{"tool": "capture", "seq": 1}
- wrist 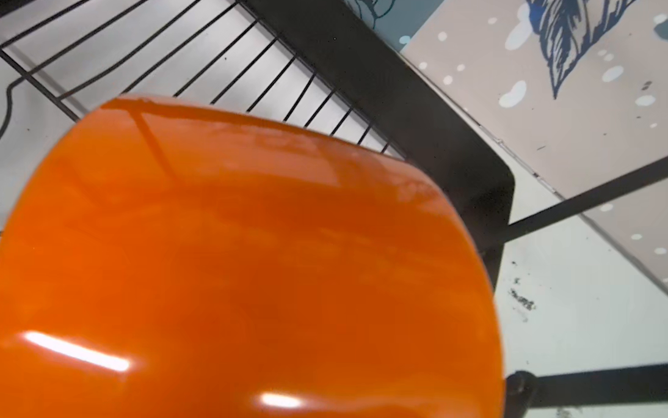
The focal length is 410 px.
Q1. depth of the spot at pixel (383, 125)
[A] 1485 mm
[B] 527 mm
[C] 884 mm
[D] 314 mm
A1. D

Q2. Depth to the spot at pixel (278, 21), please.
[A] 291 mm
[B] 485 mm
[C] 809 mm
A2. A

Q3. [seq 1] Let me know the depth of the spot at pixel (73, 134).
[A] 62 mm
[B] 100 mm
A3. A

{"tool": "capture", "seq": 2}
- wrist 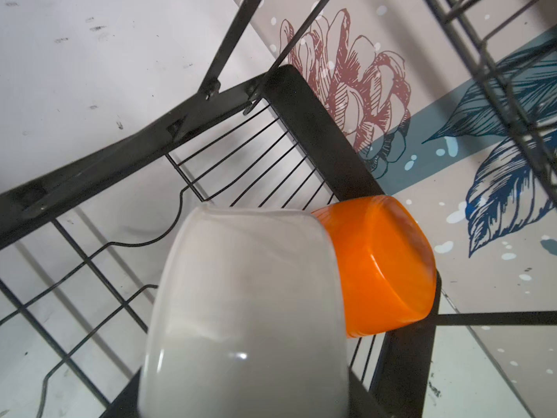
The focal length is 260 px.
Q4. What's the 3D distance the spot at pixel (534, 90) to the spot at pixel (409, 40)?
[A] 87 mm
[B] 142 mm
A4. B

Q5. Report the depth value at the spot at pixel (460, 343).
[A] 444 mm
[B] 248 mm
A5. A

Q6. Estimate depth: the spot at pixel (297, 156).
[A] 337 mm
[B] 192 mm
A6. A

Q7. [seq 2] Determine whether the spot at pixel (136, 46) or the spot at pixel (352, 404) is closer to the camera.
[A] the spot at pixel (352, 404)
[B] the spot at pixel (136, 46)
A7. A

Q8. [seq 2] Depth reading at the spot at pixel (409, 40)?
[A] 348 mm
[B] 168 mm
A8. A

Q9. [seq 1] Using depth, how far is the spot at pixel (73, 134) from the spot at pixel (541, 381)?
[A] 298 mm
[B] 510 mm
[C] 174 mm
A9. C

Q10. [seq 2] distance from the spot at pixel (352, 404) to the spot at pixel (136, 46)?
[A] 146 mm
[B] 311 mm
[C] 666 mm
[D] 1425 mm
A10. B

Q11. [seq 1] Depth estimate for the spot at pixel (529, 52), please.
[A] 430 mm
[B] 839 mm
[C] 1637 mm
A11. A

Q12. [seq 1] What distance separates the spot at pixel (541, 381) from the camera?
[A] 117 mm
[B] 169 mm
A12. B

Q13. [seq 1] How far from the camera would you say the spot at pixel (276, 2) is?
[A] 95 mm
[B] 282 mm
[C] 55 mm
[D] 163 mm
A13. B

